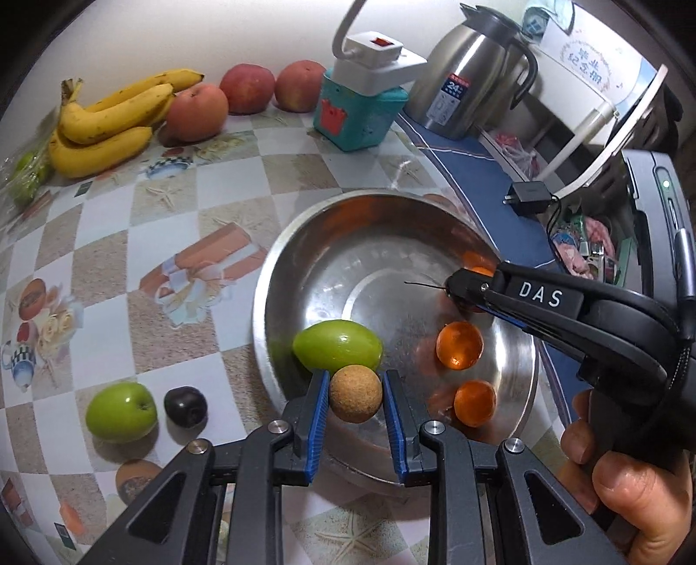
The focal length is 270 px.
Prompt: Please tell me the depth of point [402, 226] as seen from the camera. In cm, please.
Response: 23.0 centimeters

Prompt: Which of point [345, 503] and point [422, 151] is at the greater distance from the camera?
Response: point [422, 151]

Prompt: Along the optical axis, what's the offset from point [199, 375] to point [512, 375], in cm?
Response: 5.4 centimeters

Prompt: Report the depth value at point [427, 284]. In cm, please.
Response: 22.7 centimeters

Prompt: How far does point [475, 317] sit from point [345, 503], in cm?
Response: 18.9 centimeters

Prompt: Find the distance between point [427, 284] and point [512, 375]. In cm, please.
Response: 11.4 centimeters

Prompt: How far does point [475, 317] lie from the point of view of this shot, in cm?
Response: 22.9 centimeters

